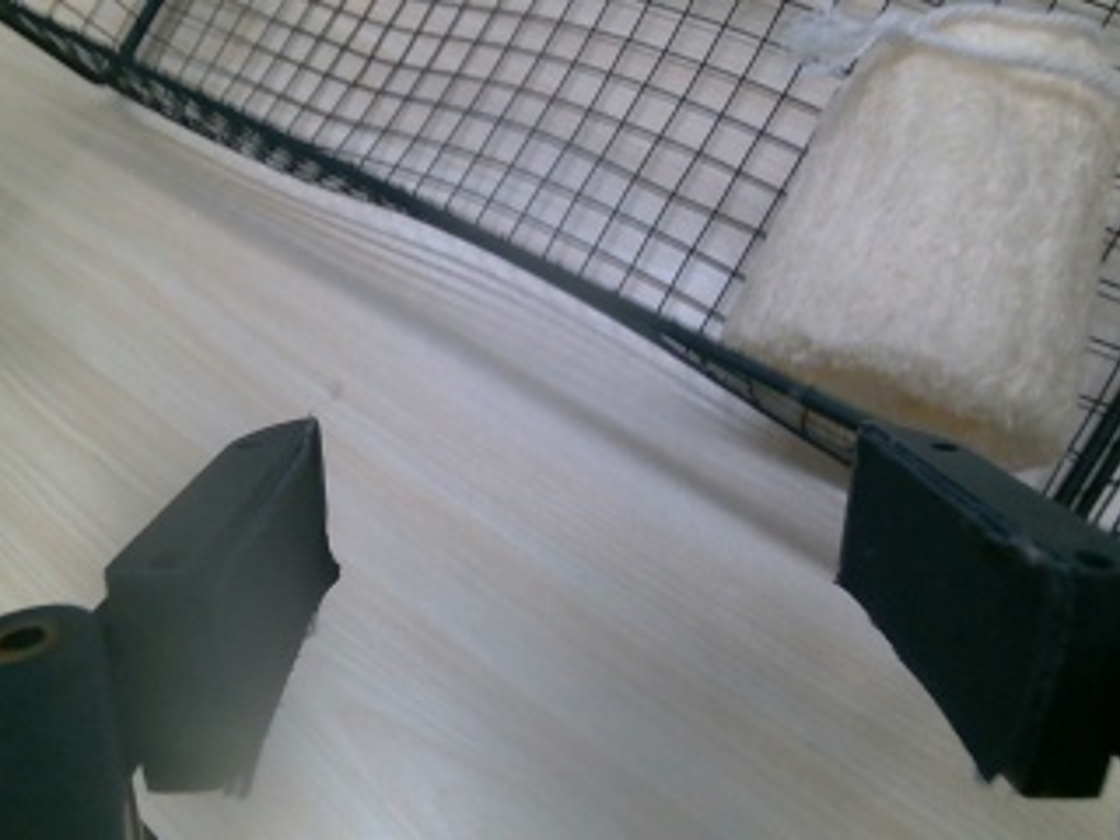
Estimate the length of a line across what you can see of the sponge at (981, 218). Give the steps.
Real size ~ 5.6 cm
Opposite edges: (810, 149), (1098, 266)
Apparent size = sqrt((1098 - 810)**2 + (266 - 149)**2) = 311 px
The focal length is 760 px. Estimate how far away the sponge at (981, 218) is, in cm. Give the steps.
Distance from the camera = focal length * real size / apparent size = 760 * 5.6 / 311 = 13.7 cm
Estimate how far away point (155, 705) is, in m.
0.07
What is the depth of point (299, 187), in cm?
27.0
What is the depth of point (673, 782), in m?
0.19
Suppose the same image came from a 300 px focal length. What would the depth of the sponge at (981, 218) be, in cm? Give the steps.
Distance from the camera = focal length * real size / apparent size = 300 * 5.6 / 311 = 5.4 cm
